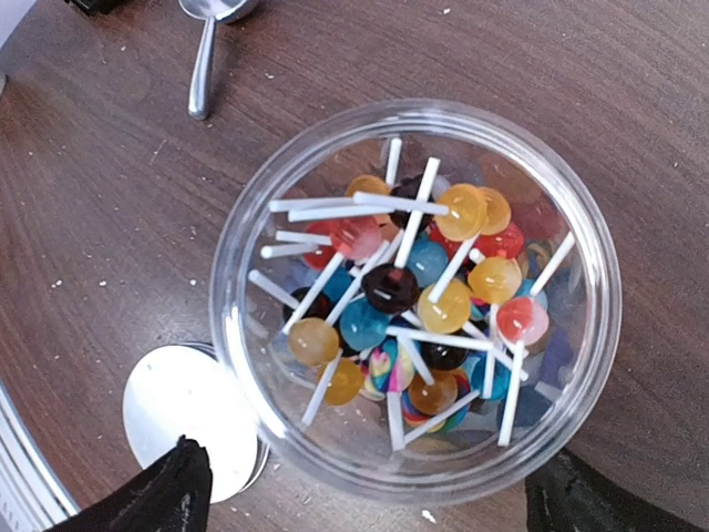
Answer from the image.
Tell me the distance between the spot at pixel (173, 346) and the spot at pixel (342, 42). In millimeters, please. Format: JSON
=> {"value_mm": 190}
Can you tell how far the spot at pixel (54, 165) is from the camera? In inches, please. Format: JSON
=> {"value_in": 8.8}
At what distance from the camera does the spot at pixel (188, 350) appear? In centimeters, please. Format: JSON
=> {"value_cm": 16.6}
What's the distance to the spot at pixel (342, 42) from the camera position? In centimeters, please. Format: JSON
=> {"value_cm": 19.4}
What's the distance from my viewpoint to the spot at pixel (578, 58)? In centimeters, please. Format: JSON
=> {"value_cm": 16.9}
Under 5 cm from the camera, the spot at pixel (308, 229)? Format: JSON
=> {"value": false}
